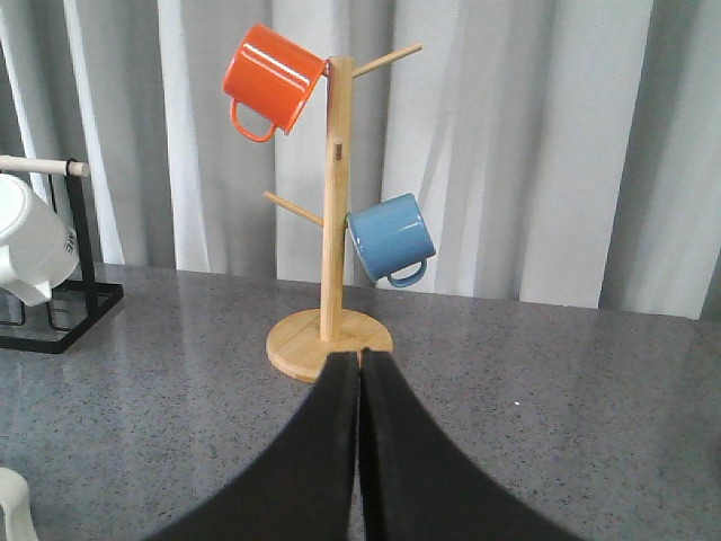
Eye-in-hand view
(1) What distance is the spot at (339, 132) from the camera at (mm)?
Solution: Approximately 488 mm
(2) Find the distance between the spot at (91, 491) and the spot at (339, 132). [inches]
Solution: Approximately 13.4 in
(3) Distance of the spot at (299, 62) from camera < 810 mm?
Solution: Yes
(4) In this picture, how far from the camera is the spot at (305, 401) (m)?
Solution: Approximately 0.091 m
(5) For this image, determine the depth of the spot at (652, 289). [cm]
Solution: Approximately 67.4 cm
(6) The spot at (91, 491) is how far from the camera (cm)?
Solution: Approximately 39.8 cm
